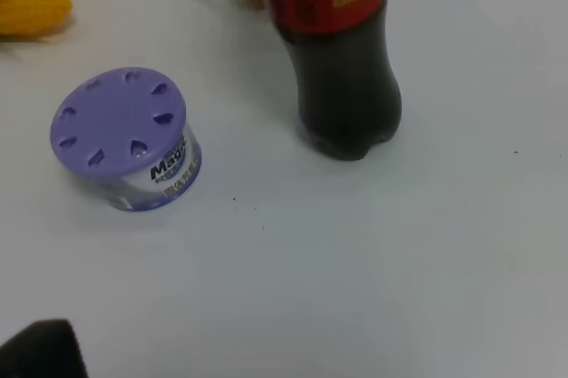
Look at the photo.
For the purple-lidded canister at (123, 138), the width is 7cm.
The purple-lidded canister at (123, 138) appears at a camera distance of 41cm.
